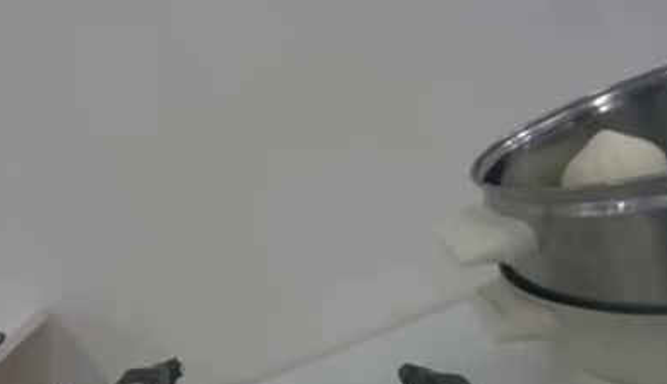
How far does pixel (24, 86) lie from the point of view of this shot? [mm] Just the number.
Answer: 645
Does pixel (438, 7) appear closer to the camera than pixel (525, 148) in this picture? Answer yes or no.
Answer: No
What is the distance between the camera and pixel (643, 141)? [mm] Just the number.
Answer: 470
